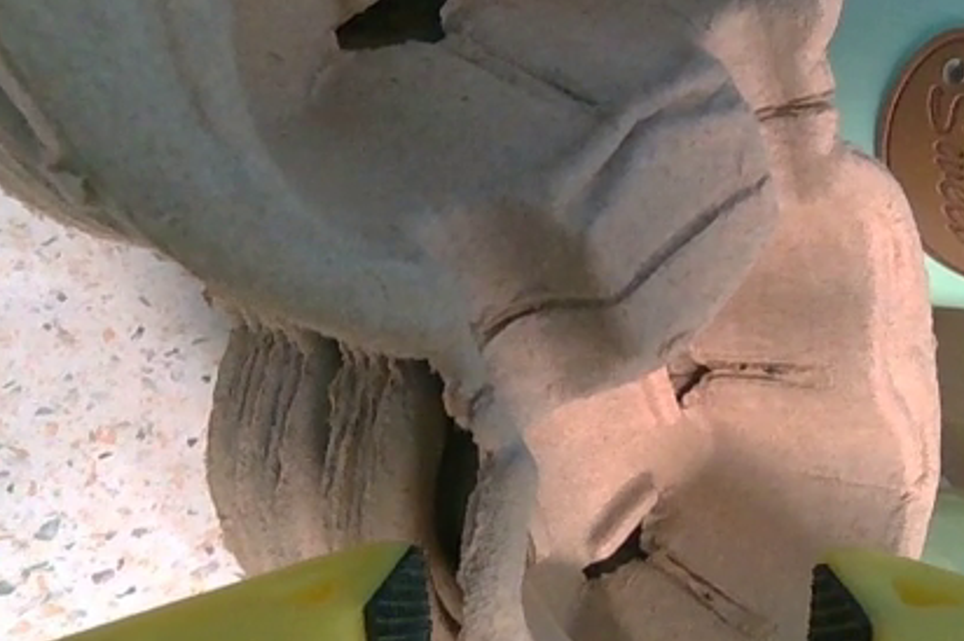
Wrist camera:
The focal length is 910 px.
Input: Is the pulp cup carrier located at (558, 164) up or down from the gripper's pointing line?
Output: Up.
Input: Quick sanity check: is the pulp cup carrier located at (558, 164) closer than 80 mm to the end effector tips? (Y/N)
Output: Y.
